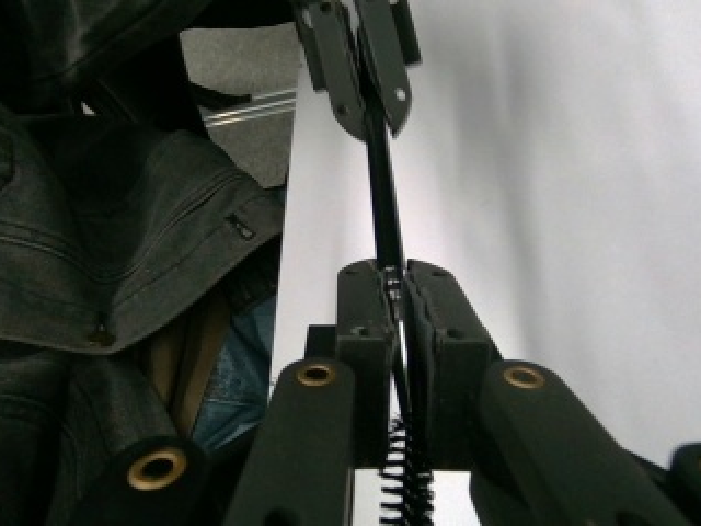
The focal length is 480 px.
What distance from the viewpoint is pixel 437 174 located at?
9.23 inches

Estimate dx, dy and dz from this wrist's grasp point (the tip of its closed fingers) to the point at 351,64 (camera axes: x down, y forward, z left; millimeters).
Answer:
(-66, 26, 7)

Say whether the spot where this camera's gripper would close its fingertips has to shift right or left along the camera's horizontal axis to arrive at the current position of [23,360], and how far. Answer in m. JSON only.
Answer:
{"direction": "left", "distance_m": 0.177}

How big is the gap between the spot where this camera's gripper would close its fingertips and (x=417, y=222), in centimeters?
11.9

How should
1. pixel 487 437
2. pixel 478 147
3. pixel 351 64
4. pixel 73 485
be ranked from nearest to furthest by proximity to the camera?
pixel 487 437, pixel 351 64, pixel 478 147, pixel 73 485

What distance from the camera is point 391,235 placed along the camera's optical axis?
121 millimetres

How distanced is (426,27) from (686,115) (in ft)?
0.485

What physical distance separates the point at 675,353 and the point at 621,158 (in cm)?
8.8

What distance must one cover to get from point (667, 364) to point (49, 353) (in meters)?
0.289

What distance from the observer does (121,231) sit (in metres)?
0.324

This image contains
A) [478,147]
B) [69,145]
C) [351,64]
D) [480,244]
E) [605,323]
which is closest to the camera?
[351,64]

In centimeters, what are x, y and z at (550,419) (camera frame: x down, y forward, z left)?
(2.0, 6.2, -2.6)

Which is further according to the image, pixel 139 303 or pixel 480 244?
pixel 139 303

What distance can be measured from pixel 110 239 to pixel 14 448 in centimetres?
14.0

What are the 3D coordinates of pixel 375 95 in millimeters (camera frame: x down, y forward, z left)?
(-49, 139, -7)

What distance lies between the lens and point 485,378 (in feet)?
0.238

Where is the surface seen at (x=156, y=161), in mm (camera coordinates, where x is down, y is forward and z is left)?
(-75, 345, 142)

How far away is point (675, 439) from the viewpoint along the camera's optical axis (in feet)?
0.518

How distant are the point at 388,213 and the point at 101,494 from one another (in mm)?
89

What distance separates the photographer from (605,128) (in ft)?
0.720

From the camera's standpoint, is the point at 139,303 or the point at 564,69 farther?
the point at 139,303

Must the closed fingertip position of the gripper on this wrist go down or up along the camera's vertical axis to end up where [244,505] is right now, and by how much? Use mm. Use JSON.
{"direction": "down", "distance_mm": 17}

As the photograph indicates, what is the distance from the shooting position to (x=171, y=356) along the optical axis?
0.295 meters

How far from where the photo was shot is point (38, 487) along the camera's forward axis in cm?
24.3

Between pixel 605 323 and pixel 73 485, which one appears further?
pixel 73 485

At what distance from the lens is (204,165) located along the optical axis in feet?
1.080

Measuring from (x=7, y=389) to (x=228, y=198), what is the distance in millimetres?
161
